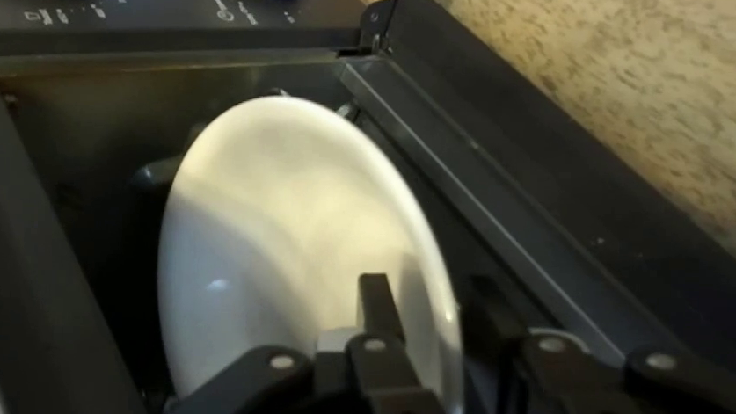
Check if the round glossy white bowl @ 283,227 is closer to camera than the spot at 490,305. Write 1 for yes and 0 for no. 0
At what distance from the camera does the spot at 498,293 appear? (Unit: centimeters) 15.8 centimeters
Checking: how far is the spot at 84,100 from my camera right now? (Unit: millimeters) 208 millimeters
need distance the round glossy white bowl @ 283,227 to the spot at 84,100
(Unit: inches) 3.1 inches
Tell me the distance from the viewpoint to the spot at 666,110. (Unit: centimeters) 22.7 centimeters
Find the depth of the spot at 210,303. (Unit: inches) 9.0 inches
